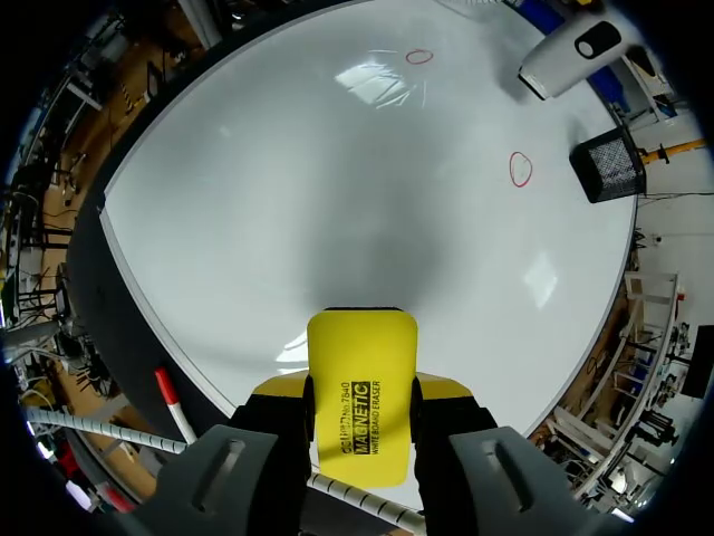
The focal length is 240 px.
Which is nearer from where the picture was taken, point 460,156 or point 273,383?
point 273,383

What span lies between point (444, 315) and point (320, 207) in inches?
4.90

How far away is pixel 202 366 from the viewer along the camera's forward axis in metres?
0.157

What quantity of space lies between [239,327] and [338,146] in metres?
0.159

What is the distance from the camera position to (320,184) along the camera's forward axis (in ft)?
0.533

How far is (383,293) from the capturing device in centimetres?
16.9

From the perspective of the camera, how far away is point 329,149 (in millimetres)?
162

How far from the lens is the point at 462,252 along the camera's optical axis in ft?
0.572

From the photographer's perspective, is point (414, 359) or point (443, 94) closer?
point (414, 359)

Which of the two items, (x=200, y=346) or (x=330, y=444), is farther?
(x=200, y=346)

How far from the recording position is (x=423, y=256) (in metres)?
0.171

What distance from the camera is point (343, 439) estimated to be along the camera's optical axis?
0.089 metres

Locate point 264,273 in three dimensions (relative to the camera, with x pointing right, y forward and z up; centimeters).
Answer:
(-7.1, 16.1, 0.0)

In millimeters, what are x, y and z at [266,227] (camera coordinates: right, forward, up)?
(-71, 160, 34)

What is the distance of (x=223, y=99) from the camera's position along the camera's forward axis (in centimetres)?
15.0

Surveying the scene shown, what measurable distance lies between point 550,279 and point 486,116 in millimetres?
178

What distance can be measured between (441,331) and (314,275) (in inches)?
4.19
